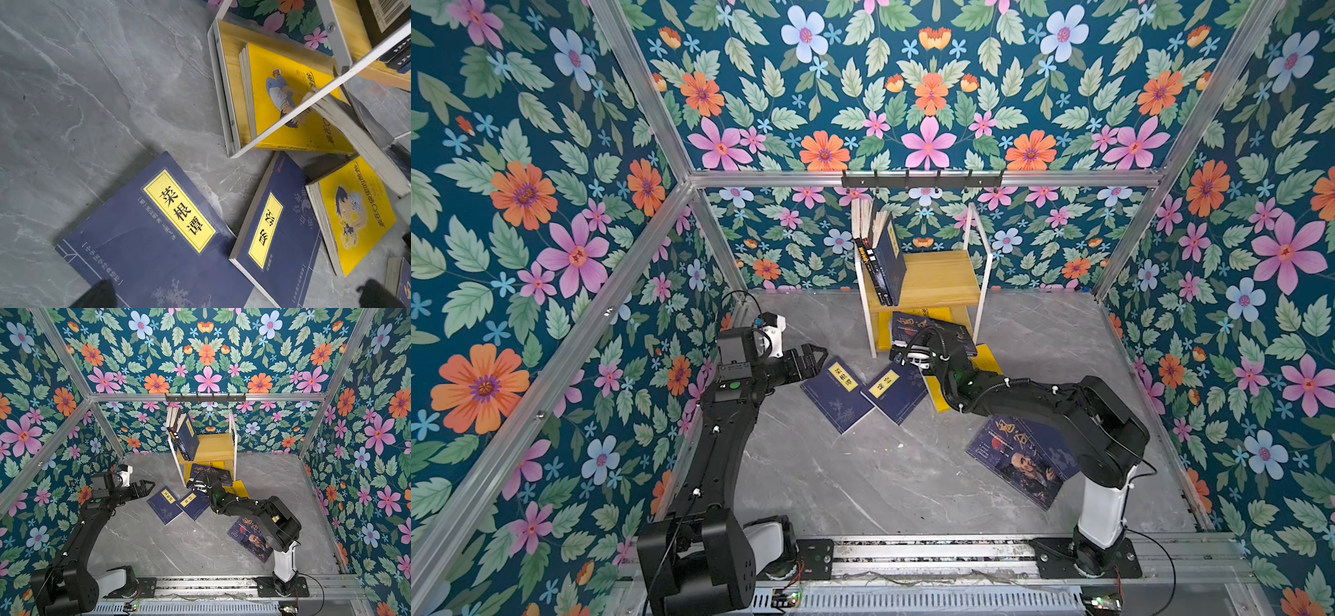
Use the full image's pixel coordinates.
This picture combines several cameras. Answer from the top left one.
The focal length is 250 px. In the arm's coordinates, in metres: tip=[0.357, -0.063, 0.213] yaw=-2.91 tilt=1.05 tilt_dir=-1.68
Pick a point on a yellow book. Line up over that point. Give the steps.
Yellow book: pixel (283, 99)
Going straight down, the gripper lands at: (136, 296)
Offset right in the image ≈ 0.157 m
Offset up in the image ≈ 0.243 m
Image right, in the arm's axes = (cos(yaw), sin(yaw)) = (cos(-2.91), sin(-2.91)) = (-0.973, -0.230)
Image up, in the arm's axes = (-sin(yaw), cos(yaw)) = (0.230, -0.973)
Move = offset right × image right + offset up × image up = 0.157 × (-0.973, -0.230) + 0.243 × (0.230, -0.973) = (-0.097, -0.273) m
Goal = tip + move = (0.357, -0.063) + (-0.097, -0.273) = (0.260, -0.336) m
Length of the move = √((-0.097)² + (-0.273)²) = 0.290 m
Lined up to begin with (within 0.02 m)? 0.290 ≥ 0.02, so no
